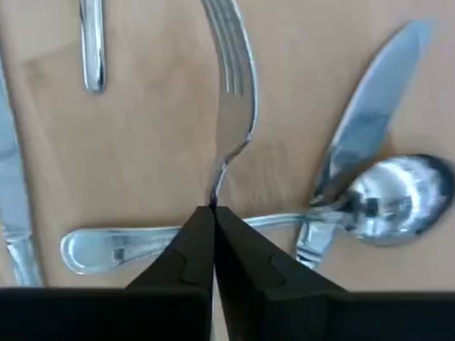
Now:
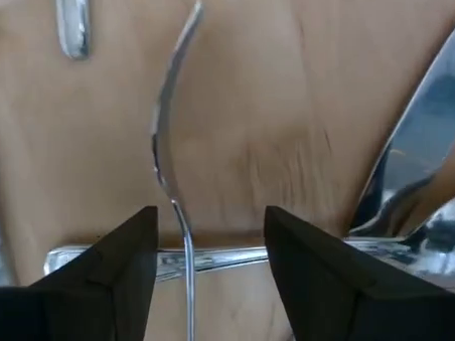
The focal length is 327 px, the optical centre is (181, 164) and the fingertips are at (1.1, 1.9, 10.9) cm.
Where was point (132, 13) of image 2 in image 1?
[136, 58]
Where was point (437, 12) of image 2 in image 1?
[355, 56]
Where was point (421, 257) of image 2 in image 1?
[357, 224]
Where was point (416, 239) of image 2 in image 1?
[350, 209]
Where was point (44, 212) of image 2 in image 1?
[66, 207]
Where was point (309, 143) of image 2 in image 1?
[272, 151]
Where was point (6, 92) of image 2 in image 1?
[43, 121]
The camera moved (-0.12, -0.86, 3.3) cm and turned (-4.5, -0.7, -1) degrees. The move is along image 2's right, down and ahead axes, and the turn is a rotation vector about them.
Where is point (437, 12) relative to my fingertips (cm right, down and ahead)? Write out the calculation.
In image 1: (355, 56)
Lens distortion: small
Without the rotation = (355, 56) rotated by (4.5, 0.7, 1) degrees = (368, 29)
Shift in x = 368 - 437 = -69 px
Pixels from centre = 368 - 181 = 187 px
Depth = (focal length * move right - pixels from centre * move ahead) / shift = (327 * (-0.12) - 187 * 3.3) / (-69) = (-39.24 - 617.1) / (-69) = -656.34 / (-69) = 9.5 cm
Right of the camera = (x - centre x) * depth / focal length = (437 - 181) * 9.5 / 327 = 7.4 cm
Down from the camera = (y - centre y) * depth / focal length = (12 - 164) * 9.5 / 327 = -4.4 cm
Offset = (right, down, depth) - fingertips = (7.4, -4.4, 9.5) - (1.1, 1.9, 10.9) = (6.3, -6.3, -1.4) cm
Between the fingers? no
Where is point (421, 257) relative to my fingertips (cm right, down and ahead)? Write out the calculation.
In image 1: (357, 224)
Lens distortion: small
Without the rotation = (357, 224) rotated by (4.5, 0.7, 1) degrees = (359, 201)
Shift in x = 359 - 421 = -62 px
Pixels from centre = 359 - 181 = 178 px
Depth = (focal length * move right - pixels from centre * move ahead) / shift = (327 * (-0.12) - 178 * 3.3) / (-62) = (-39.24 - 587.4) / (-62) = -626.64 / (-62) = 10.1 cm
Right of the camera = (x - centre x) * depth / focal length = (421 - 181) * 10.1 / 327 = 7.4 cm
Down from the camera = (y - centre y) * depth / focal length = (257 - 164) * 10.1 / 327 = 2.9 cm
Offset = (right, down, depth) - fingertips = (7.4, 2.9, 10.1) - (1.1, 1.9, 10.9) = (6.3, 1.0, -0.8) cm
Between the fingers? no
